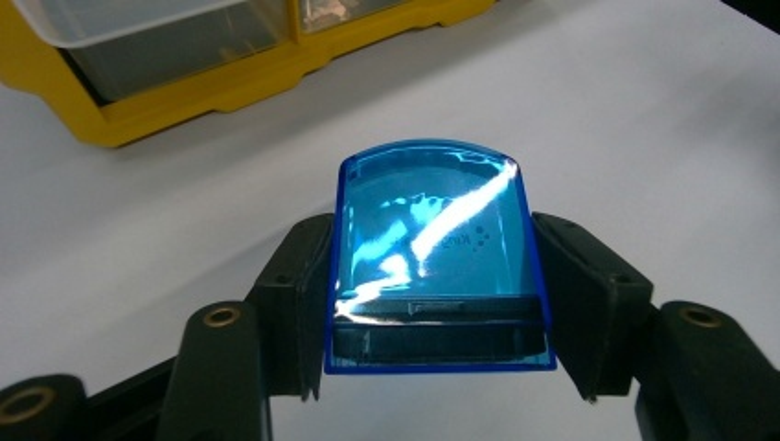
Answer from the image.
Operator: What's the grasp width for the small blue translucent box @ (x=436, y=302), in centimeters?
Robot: Roughly 4.6 cm.
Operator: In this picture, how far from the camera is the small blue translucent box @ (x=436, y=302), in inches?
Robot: It's roughly 3.4 in from the lens.
